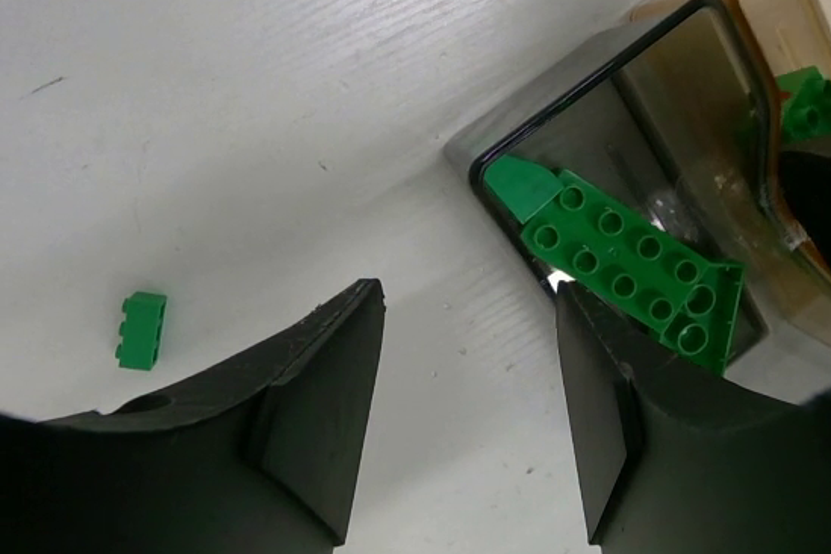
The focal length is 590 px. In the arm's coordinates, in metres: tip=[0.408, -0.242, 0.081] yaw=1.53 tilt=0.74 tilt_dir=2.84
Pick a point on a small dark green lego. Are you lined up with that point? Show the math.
Small dark green lego: pixel (143, 309)
Spot straight below the gripper: (431, 243)
Gap right in the image ≈ -0.092 m
Gap up in the image ≈ -0.016 m
Image right, in the arm's axes = (cos(yaw), sin(yaw)) = (cos(1.53), sin(1.53)) = (0.041, 0.999)
Image up, in the arm's axes = (-sin(yaw), cos(yaw)) = (-0.999, 0.041)
Move = gap right · image right + gap up · image up = -0.092 · (0.041, 0.999) + (-0.016) · (-0.999, 0.041) = (0.012, -0.093) m
New position = tip + move = (0.408, -0.242) + (0.012, -0.093) = (0.420, -0.335) m
Distance to move = √(0.012² + (-0.093)²) = 0.094 m
Lined up (within 0.02 m)? 0.094 ≥ 0.02, so no
